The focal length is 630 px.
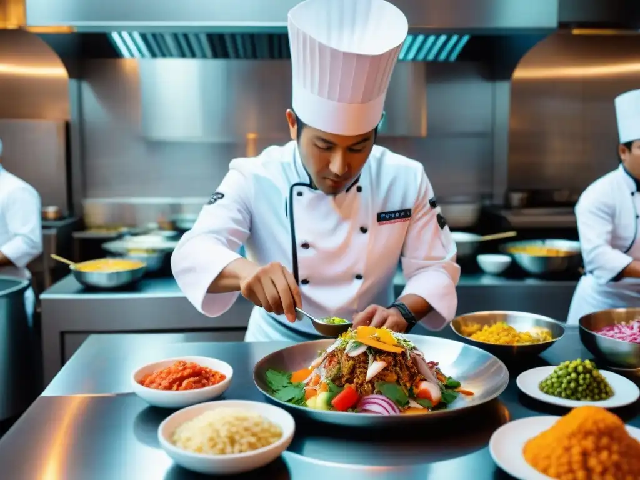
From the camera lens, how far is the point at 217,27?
3.70m

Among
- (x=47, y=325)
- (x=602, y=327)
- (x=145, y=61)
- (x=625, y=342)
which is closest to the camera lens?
(x=625, y=342)

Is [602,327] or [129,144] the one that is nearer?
[602,327]

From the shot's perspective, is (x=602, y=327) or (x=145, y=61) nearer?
(x=602, y=327)

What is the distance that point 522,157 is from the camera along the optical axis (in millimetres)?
4781

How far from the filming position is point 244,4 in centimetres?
367

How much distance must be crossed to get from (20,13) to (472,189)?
359cm

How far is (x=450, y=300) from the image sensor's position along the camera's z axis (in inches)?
89.9

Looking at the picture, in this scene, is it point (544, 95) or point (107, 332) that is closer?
point (107, 332)

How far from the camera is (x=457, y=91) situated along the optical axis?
4.76 m

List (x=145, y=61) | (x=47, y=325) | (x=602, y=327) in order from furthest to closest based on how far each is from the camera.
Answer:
(x=145, y=61)
(x=47, y=325)
(x=602, y=327)

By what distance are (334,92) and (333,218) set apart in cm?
56

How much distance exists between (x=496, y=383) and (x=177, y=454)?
0.82m

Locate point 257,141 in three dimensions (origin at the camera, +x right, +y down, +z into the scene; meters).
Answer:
(-0.47, -0.74, 4.74)

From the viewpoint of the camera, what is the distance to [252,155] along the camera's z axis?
473 cm

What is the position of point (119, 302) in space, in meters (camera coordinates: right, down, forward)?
(-1.14, 0.35, 3.58)

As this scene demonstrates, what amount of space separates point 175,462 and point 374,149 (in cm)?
165

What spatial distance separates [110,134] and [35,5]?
1.27m

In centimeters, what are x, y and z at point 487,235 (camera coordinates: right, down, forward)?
(122, -3, 461)

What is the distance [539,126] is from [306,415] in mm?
3987

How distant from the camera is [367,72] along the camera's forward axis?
6.38 feet

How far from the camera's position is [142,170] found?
15.6 feet

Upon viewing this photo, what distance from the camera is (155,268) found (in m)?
4.06
